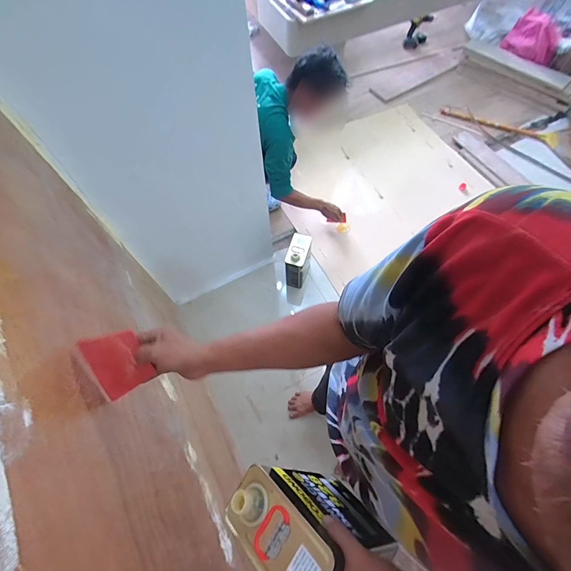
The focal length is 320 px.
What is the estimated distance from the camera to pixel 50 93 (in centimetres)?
99.4

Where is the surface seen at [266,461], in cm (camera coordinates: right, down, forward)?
(-7.6, 69.5, 124.9)

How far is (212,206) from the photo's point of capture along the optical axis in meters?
1.348

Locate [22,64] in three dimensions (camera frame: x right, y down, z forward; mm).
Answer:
(-777, -652, 937)

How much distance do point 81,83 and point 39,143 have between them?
432mm

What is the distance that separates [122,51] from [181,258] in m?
0.794

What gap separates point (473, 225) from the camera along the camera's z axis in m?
0.210

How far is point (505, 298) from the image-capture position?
19.2 centimetres

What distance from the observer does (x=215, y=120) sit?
104.8 centimetres

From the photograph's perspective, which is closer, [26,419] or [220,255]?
[26,419]

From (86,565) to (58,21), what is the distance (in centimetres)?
125.8

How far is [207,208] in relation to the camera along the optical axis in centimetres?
135.3

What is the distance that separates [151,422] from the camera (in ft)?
2.028

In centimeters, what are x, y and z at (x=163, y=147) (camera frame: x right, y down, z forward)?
(-44.2, -49.6, 114.4)

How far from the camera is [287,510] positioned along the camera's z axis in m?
0.417

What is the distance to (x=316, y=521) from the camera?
16.26 inches

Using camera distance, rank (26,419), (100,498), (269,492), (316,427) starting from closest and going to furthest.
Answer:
(26,419) → (100,498) → (269,492) → (316,427)

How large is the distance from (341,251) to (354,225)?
0.529 feet

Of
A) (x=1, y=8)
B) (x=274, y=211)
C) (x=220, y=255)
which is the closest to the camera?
(x=1, y=8)

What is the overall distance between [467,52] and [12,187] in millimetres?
2578

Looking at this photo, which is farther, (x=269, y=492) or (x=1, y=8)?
(x=1, y=8)

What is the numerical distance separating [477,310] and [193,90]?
3.540ft

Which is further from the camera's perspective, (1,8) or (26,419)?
(1,8)
